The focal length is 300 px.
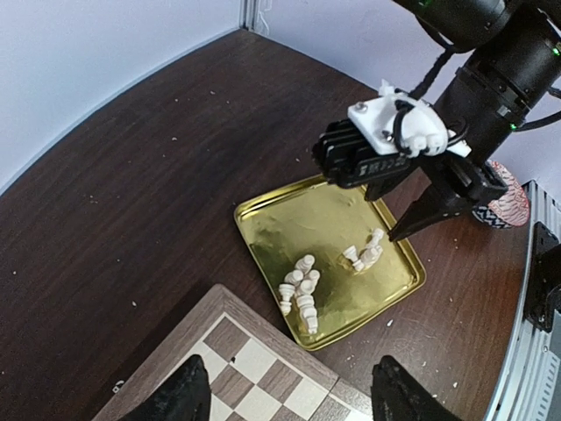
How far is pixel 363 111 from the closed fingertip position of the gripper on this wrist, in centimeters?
13.2

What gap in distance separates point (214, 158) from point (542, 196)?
0.627m

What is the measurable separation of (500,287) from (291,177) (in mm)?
336

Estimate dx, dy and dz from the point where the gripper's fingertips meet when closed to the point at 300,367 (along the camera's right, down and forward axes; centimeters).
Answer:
(0.9, 7.8, 14.7)

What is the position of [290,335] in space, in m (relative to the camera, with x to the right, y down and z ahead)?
(0.002, 0.116, 0.279)

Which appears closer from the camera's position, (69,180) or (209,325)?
(209,325)

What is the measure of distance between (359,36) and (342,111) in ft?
0.632

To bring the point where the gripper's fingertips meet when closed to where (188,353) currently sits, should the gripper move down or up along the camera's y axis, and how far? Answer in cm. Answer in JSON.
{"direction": "down", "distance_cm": 6.4}

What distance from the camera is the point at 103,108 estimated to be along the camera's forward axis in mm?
392

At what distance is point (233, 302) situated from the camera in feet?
0.844

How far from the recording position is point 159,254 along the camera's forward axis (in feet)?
0.978

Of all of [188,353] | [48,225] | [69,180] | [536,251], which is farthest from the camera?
[536,251]

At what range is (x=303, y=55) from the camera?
0.525 metres

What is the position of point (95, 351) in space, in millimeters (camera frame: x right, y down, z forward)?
(-197, 134, 236)

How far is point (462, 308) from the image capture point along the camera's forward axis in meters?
0.317

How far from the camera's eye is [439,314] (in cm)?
31.0

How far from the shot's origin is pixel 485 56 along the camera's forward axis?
0.140 meters

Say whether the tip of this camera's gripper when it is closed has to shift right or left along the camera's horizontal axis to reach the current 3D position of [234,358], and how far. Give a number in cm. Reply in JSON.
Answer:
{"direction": "left", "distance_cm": 4.8}

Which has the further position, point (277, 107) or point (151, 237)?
point (277, 107)

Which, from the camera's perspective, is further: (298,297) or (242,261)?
(242,261)

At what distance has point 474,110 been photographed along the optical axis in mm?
154

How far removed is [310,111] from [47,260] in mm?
424

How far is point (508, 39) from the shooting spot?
12.2 centimetres

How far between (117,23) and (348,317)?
53.3 cm

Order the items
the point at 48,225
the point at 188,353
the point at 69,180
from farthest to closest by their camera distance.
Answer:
the point at 69,180
the point at 48,225
the point at 188,353

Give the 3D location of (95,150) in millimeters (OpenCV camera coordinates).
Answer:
(-273, -97, 351)

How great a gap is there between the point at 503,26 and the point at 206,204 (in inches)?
12.78
